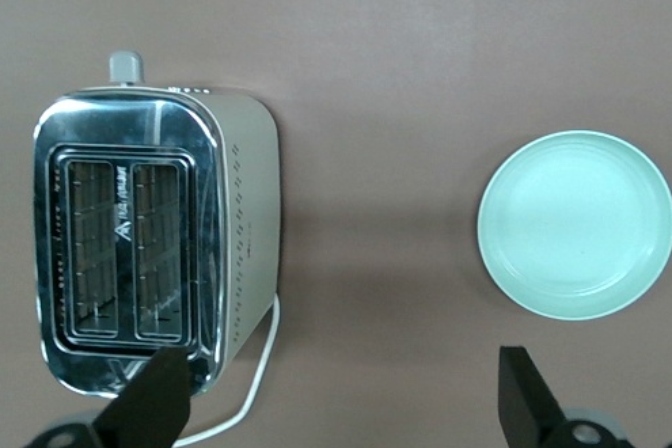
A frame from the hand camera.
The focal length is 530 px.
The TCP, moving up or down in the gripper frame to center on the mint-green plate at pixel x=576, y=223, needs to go 4.1 cm down.
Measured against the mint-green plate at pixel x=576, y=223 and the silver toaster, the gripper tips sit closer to the silver toaster.
